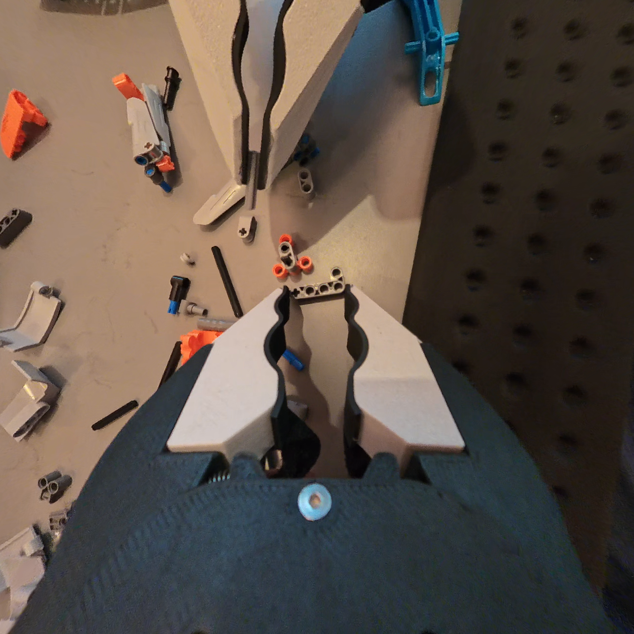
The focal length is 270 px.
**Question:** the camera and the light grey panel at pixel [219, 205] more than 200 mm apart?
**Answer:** no

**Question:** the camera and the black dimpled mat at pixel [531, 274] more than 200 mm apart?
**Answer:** no

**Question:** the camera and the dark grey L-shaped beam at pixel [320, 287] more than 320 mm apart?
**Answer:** no

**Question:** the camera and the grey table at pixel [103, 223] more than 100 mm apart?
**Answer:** yes

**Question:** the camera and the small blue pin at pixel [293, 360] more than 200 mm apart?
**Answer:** no

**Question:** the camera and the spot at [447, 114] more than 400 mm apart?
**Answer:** no

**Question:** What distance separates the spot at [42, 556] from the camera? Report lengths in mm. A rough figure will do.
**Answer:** 160 mm

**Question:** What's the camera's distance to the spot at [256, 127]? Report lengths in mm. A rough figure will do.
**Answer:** 172 mm

